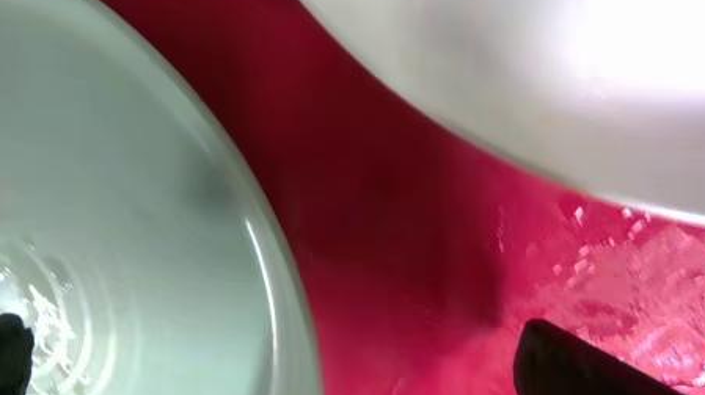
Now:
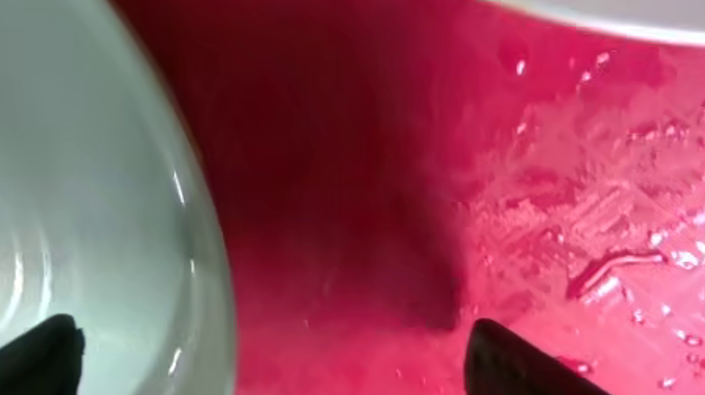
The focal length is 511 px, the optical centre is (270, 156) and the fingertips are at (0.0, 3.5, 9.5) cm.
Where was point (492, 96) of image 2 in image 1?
[551, 238]
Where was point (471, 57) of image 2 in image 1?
[533, 206]
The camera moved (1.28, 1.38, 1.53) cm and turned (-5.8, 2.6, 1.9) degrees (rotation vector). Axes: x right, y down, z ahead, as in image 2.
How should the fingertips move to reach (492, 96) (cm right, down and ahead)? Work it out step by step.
Same point in image 1: (551, 238)
Lens distortion: small
Corrected for the turn = (551, 238) rotated by (5.8, -2.6, -1.9) degrees = (521, 176)
Shift in y = 176 − 96 = 80 px
Pixels from centre = 176 − 156 = 20 px
Depth = (focal length × move down − pixels from centre × move ahead) ÷ shift = (511 × 1.38 − 20 × 1.53) ÷ 80 = (705.18 − 30.6) ÷ 80 = 674.58 ÷ 80 = 8.4 cm
Right of the camera = (x − centre x) × depth ÷ focal length = (492 − 270) × 8.4 ÷ 511 = 3.6 cm
Down from the camera = (y − centre y) × depth ÷ focal length = (96 − 156) × 8.4 ÷ 511 = -1.0 cm
Offset = (right, down, depth) − fingertips = (3.6, -1.0, 8.4) − (0.0, 3.5, 9.5) = (3.6, -4.5, -1.1) cm
Between the fingers? no
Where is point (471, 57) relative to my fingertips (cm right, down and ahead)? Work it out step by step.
Same point in image 1: (533, 206)
Lens distortion: small
Corrected for the turn = (533, 206) rotated by (5.8, -2.6, -1.9) degrees = (504, 145)
Shift in y = 145 − 57 = 88 px
Pixels from centre = 145 − 156 = -11 px
Depth = (focal length × move down − pixels from centre × move ahead) ÷ shift = (511 × 1.38 − (-11) × 1.53) ÷ 88 = (705.18 − (-16.83)) ÷ 88 = 722.01 ÷ 88 = 8.2 cm
Right of the camera = (x − centre x) × depth ÷ focal length = (471 − 270) × 8.2 ÷ 511 = 3.2 cm
Down from the camera = (y − centre y) × depth ÷ focal length = (57 − 156) × 8.2 ÷ 511 = -1.6 cm
Offset = (right, down, depth) − fingertips = (3.2, -1.6, 8.2) − (0.0, 3.5, 9.5) = (3.2, -5.1, -1.3) cm
Between the fingers? no
